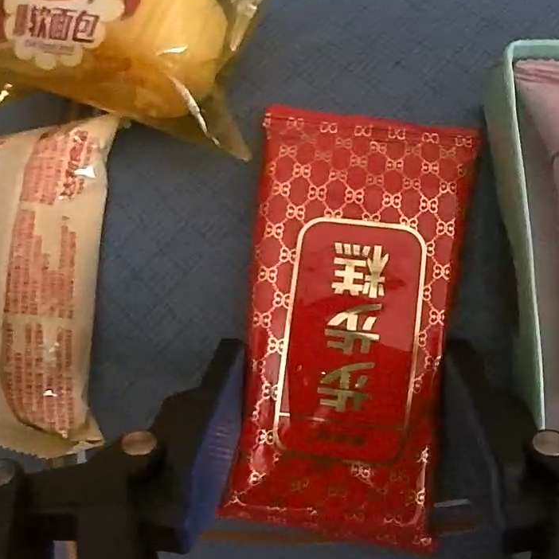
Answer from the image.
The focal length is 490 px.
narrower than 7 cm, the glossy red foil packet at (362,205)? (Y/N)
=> Y
